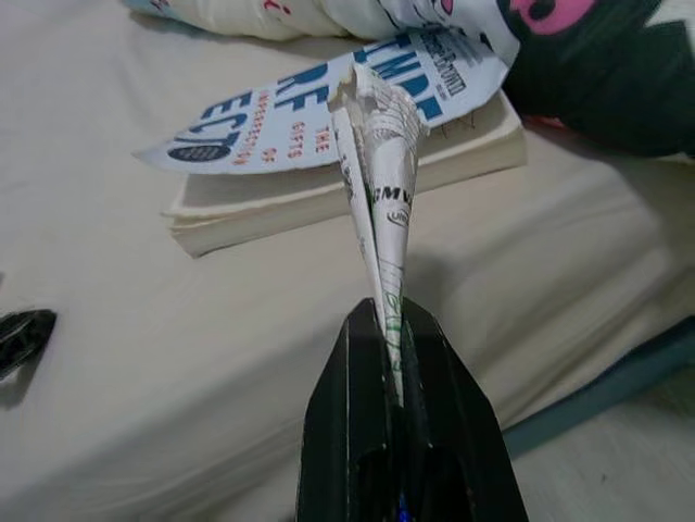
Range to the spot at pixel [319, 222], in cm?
approximately 25.8 centimetres
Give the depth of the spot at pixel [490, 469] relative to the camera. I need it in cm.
approximately 6.3 centimetres
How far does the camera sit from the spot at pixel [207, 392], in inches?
approximately 9.0 inches
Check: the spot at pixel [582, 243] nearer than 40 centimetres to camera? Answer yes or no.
yes
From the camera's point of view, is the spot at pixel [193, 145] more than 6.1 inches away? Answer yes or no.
yes
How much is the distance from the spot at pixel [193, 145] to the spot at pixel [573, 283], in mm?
approximately 246 millimetres
